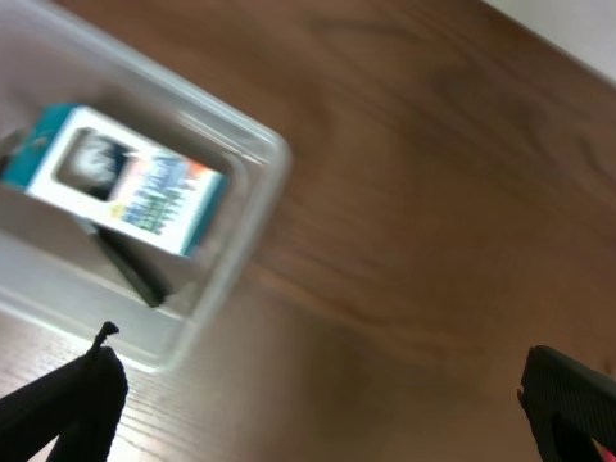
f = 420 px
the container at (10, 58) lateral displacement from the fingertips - Left 26.1 centimeters
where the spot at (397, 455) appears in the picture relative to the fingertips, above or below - Below
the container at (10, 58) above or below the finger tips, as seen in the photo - Above
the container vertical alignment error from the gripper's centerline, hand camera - Up 5.8 centimeters
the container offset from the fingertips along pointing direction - 30.0 centimeters
